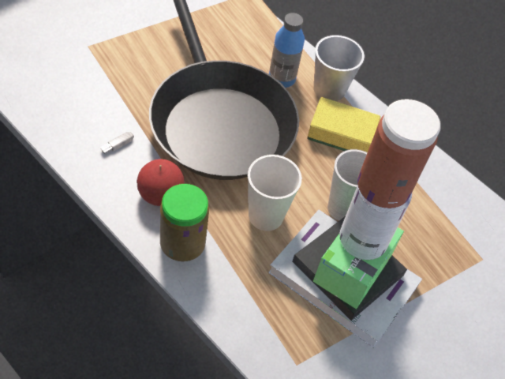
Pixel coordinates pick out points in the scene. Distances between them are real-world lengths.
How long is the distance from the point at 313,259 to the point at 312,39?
1.76m

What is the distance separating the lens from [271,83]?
1.24 metres

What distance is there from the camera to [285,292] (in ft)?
3.48

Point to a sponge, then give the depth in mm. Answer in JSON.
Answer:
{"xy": [342, 126], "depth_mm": 1202}

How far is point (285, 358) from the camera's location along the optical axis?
39.54 inches

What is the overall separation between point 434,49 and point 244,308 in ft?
6.36

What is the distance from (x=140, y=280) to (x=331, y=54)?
1.02m

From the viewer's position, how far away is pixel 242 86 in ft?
4.14

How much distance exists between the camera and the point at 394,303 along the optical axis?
1.04 m

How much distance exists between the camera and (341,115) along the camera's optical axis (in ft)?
3.99

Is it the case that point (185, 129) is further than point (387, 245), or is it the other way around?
point (185, 129)

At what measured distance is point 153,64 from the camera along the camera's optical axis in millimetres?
1288

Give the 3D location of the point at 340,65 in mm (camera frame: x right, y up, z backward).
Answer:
(153, 216, -1286)

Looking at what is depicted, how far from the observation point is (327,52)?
1.27m

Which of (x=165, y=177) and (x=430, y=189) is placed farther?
(x=430, y=189)

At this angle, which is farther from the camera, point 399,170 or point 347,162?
point 347,162

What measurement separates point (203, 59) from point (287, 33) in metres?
0.15

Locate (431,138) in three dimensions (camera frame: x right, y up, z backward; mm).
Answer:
(187, 53, -776)

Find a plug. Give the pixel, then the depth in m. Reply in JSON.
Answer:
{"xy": [117, 142], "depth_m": 1.168}
